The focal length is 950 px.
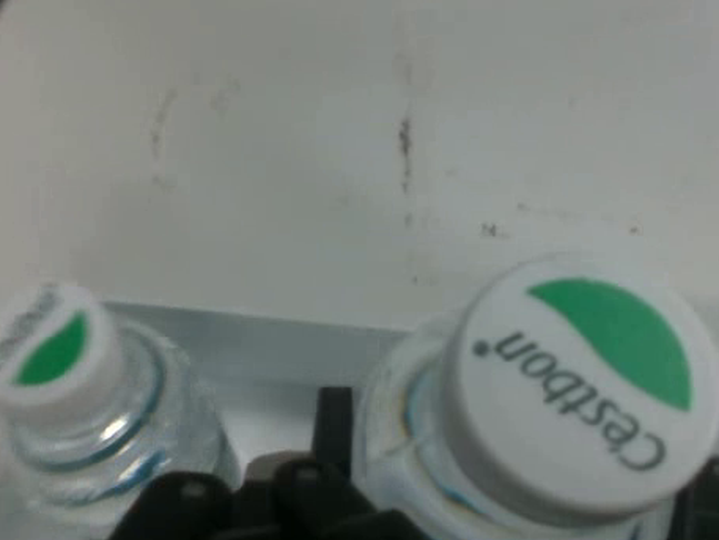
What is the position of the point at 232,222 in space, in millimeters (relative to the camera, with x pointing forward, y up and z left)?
(422, 21, 57)

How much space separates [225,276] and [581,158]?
0.168 metres

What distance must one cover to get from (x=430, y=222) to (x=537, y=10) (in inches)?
4.98

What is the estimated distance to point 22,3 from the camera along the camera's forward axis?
471 millimetres

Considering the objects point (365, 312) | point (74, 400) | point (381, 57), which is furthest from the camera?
point (381, 57)

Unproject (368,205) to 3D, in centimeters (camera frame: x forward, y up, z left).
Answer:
(42.5, 2.9, -0.4)

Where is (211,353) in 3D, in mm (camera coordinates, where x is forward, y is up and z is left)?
(362, -32, 57)

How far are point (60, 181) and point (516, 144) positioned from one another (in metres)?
0.209

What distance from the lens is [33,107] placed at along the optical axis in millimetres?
446

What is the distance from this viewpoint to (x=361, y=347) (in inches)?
13.23

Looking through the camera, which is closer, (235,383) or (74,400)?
(74,400)

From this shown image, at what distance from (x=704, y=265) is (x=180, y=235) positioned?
226 mm

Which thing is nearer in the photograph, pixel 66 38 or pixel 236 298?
pixel 236 298

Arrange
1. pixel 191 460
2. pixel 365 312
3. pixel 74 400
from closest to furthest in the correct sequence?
1. pixel 74 400
2. pixel 191 460
3. pixel 365 312

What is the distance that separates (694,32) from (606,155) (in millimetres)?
82

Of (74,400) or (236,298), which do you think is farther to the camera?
(236,298)

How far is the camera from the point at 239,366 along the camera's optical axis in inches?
14.69

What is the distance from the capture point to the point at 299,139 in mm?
439

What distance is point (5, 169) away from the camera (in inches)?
17.04

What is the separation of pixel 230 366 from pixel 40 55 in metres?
0.195

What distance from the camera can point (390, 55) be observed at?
456mm

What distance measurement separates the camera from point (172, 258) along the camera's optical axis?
1.361 feet

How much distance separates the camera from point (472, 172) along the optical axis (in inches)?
16.99
